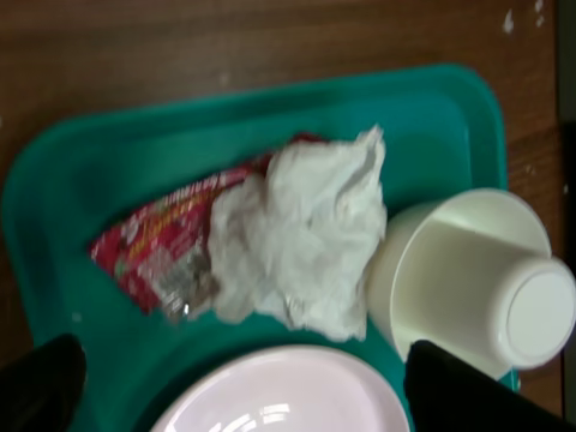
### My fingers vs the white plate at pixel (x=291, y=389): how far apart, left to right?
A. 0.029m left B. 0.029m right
B

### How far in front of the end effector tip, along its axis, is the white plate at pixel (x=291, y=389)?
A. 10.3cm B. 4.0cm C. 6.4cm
A

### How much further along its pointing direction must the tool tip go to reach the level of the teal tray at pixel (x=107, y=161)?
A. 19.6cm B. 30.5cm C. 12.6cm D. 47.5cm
C

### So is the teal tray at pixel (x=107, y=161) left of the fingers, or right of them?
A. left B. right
A

